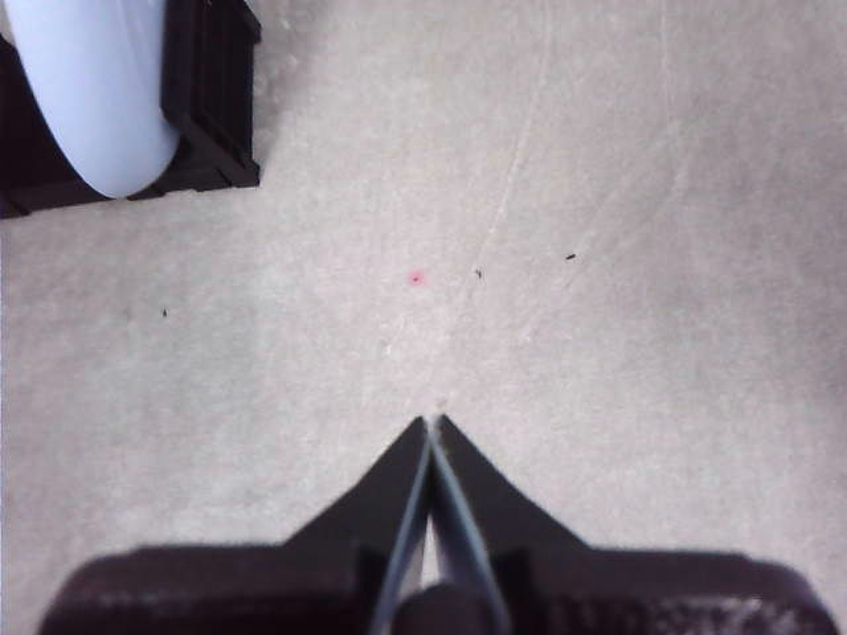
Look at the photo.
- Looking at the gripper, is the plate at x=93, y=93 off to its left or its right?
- Left
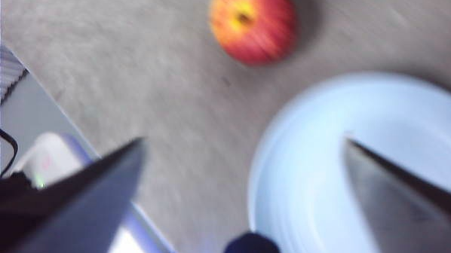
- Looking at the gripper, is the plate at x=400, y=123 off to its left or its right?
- Right
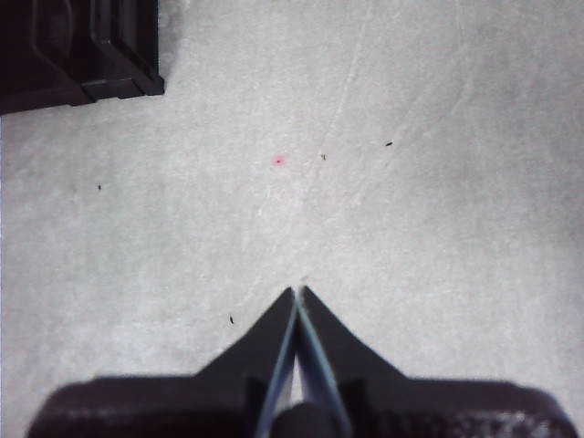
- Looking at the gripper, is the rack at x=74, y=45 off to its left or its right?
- Left
